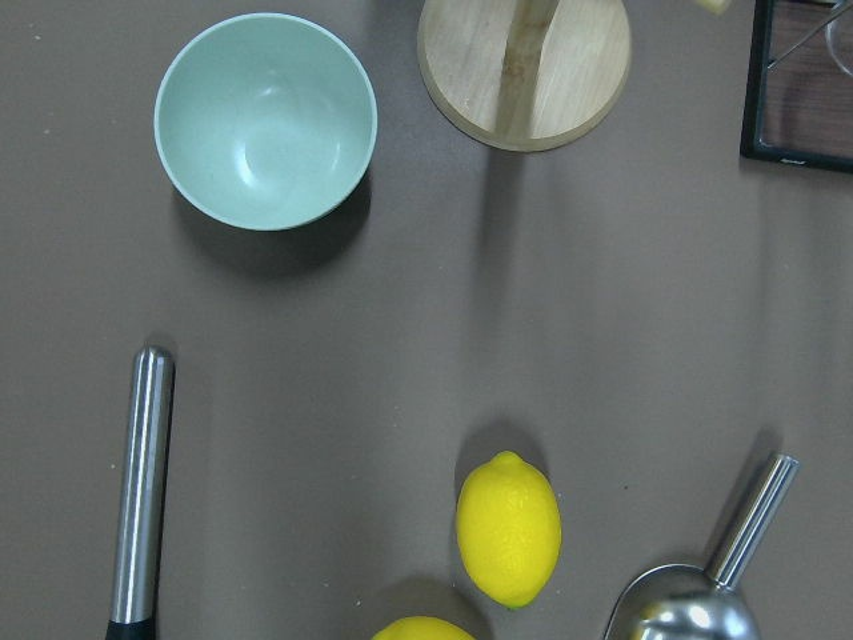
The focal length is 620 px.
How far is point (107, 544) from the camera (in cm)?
40.9
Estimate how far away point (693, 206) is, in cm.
43.3
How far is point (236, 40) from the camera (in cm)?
38.4
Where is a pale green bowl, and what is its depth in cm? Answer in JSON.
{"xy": [264, 110], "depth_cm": 42.1}
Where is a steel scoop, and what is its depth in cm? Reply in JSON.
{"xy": [676, 600], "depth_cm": 39.8}
